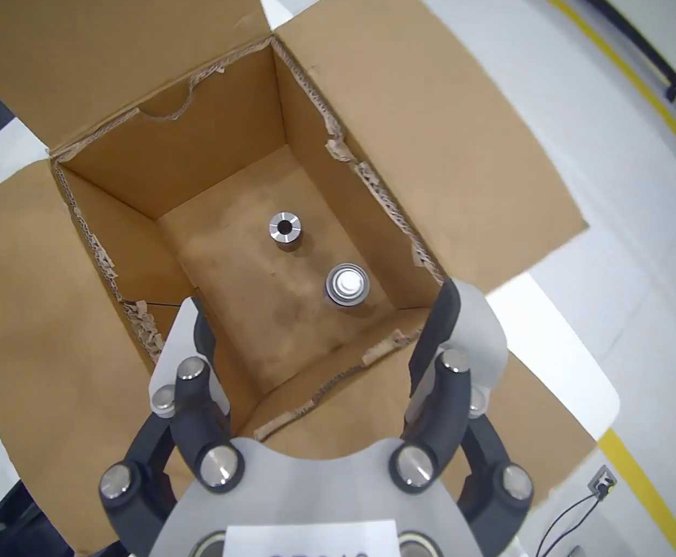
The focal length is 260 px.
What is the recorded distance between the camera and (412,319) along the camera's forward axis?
26.0 centimetres

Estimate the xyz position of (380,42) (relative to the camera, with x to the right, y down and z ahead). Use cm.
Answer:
(3.8, -21.0, 22.1)

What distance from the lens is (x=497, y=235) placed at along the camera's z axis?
8.30 inches

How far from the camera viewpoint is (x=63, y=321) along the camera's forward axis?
18.2cm

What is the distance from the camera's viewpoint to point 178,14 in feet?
0.614

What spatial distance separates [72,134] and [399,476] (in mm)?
326

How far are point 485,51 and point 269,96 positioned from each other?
150.7 centimetres

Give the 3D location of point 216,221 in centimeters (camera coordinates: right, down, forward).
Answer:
(-16.8, -7.7, 35.8)

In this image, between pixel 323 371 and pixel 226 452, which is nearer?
pixel 226 452

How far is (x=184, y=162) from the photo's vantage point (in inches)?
11.70

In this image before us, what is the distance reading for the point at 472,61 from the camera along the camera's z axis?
0.215 m

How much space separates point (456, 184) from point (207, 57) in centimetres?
24.5

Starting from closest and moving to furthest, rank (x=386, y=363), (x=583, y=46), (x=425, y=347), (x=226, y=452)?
(x=226, y=452) → (x=425, y=347) → (x=386, y=363) → (x=583, y=46)

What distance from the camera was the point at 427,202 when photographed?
0.707 ft

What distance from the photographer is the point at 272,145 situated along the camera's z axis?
1.188ft

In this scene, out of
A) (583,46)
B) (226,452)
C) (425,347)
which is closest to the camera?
(226,452)

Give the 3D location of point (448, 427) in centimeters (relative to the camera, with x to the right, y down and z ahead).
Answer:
(2.7, 3.7, 6.6)

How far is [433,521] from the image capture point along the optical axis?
0.051 meters

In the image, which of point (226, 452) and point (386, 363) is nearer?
point (226, 452)

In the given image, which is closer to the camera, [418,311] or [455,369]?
[455,369]

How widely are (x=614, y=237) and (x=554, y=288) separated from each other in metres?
0.414

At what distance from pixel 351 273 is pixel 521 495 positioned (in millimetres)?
211

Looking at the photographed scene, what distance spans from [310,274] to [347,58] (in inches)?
9.50
